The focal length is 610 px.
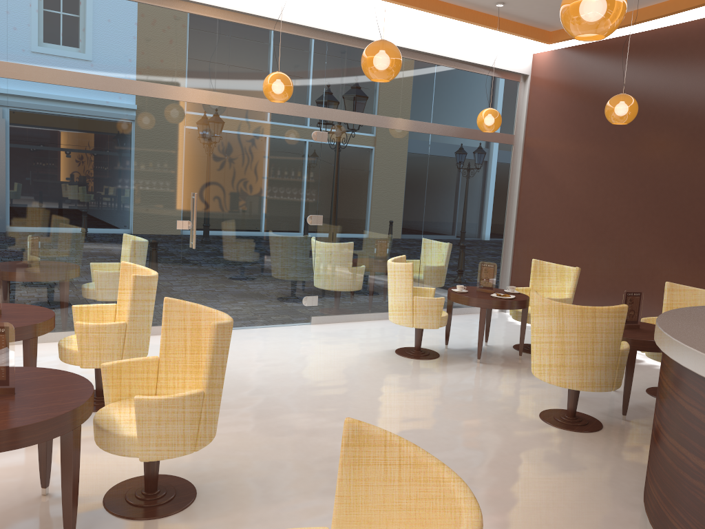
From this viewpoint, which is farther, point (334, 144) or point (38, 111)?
point (334, 144)

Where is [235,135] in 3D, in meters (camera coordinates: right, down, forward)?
(-1.30, -1.43, 6.75)

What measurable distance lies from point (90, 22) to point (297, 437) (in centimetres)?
443

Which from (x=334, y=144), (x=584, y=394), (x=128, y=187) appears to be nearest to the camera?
(x=584, y=394)

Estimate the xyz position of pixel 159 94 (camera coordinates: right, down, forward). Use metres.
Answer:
(-1.98, -1.74, 6.27)

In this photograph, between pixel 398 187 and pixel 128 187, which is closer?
pixel 128 187

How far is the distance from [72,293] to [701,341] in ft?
18.0

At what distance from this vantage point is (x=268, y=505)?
3.27 metres

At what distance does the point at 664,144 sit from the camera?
23.2 ft

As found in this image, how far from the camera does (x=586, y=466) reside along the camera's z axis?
402cm

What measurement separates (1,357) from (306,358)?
3.57 m

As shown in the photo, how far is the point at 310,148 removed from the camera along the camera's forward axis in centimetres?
726

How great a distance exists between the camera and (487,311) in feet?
23.2

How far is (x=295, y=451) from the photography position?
13.0 feet

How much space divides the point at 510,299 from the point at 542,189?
114 inches

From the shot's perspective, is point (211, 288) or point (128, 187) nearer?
point (128, 187)

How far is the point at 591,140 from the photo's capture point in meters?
7.96

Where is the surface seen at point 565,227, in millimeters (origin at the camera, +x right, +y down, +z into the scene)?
(2904, -502, 8321)

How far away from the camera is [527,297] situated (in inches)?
256

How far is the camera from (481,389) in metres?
5.48

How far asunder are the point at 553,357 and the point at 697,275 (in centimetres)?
317

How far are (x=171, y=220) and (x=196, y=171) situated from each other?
1.97 feet

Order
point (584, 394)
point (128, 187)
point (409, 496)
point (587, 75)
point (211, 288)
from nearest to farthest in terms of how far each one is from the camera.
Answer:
point (409, 496), point (584, 394), point (128, 187), point (211, 288), point (587, 75)
